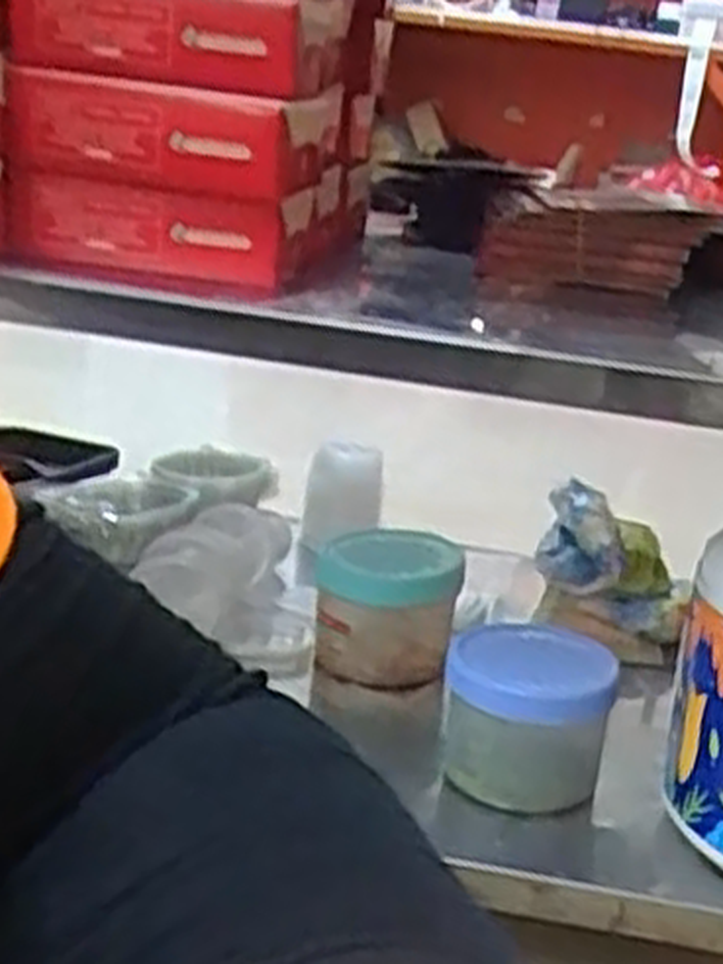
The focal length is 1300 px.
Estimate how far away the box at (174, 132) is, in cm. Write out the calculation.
Edge pixels: (7, 124), (336, 149)
Actual size ≈ 20.7 cm
Size in the image = √((336 - 7)² + (149 - 124)²) = 330 px
Depth = focal length · actual size / size in the image = 1300 · 20.7 / 330 = 81.5 cm
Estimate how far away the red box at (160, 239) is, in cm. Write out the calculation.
Edge pixels: (9, 217), (313, 239)
Actual size ≈ 19.8 cm
Size in the image = √((313 - 9)² + (239 - 217)²) = 305 px
Depth = focal length · actual size / size in the image = 1300 · 19.8 / 305 = 84.4 cm
